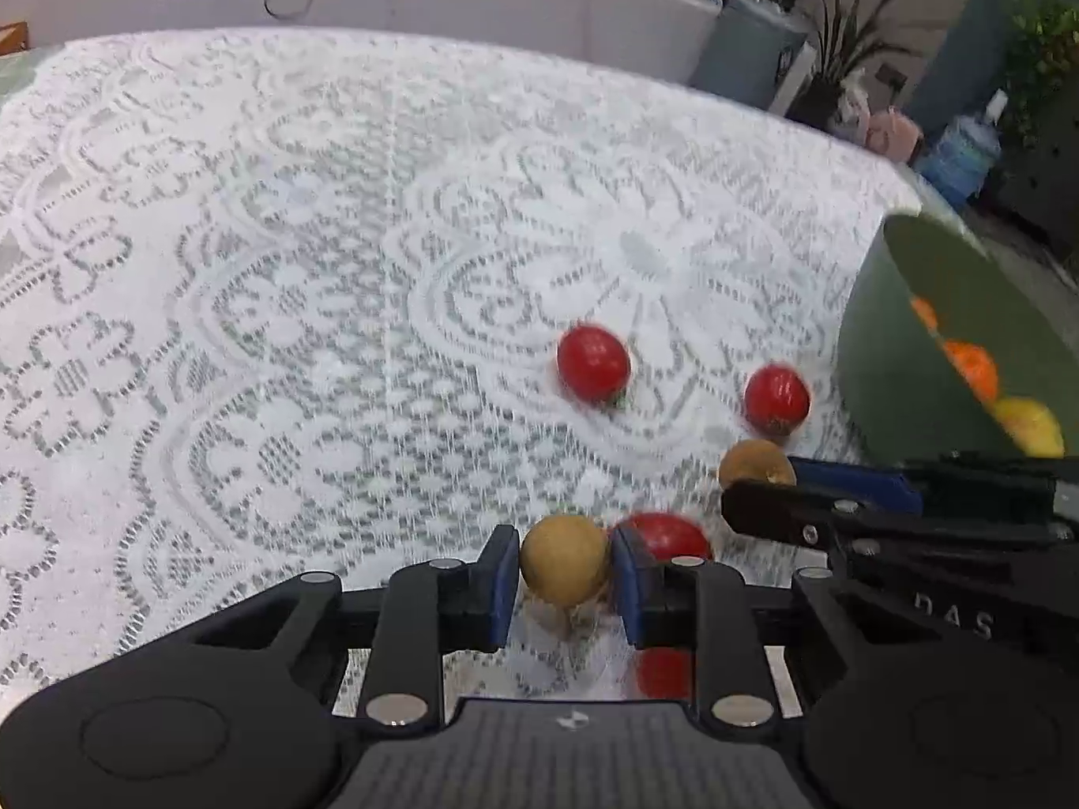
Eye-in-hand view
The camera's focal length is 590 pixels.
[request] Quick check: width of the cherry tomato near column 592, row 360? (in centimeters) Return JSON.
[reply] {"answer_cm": 3.0}
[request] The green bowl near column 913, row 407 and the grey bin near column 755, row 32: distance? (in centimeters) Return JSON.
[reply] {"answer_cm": 151.6}
